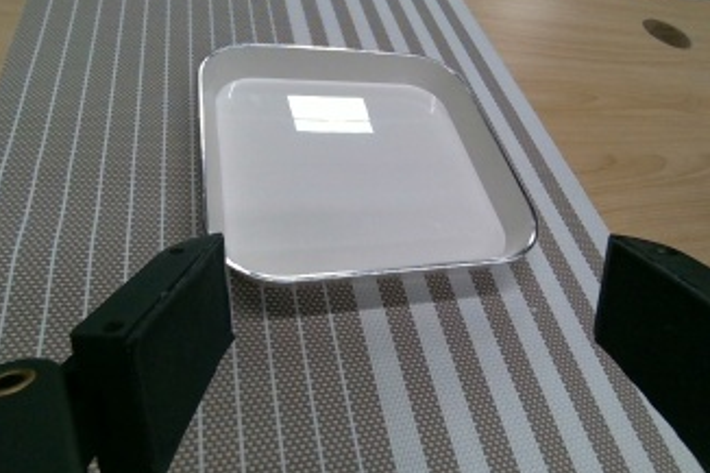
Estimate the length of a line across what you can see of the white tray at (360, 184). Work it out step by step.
Actual span ≈ 15.5 cm
Opposite edges: (202, 168), (502, 150)
Apparent span = √((502 − 202)² + (168 − 150)²) = 301 px
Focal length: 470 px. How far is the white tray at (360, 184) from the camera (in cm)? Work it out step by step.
Depth = focal length × actual span / apparent span = 470 × 15.5 / 301 = 24.2 cm
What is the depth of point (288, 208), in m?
0.217
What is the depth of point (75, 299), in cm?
17.1
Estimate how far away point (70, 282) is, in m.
0.174
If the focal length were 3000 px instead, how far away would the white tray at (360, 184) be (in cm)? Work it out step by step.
Depth = focal length × actual span / apparent span = 3000 × 15.5 / 301 = 154.5 cm
